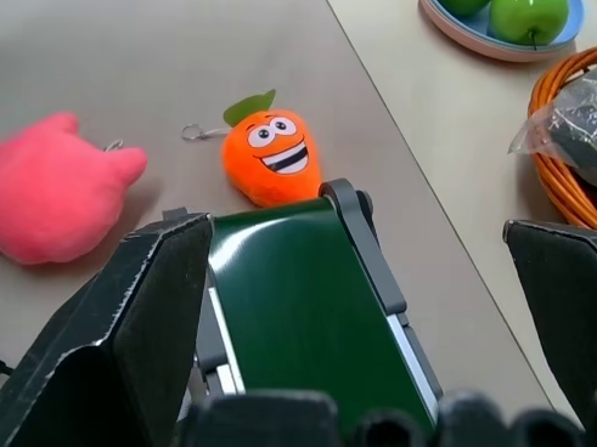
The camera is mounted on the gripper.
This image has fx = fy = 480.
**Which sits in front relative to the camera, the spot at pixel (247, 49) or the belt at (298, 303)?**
That's the belt at (298, 303).

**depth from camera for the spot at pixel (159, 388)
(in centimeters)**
7.1 centimeters from the camera.

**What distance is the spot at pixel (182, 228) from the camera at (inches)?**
I'd say 3.3 inches.

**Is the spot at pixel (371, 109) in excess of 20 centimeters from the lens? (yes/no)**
Yes.

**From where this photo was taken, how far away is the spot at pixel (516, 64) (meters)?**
Maybe 0.489 meters.

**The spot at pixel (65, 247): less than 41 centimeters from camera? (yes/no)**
Yes.

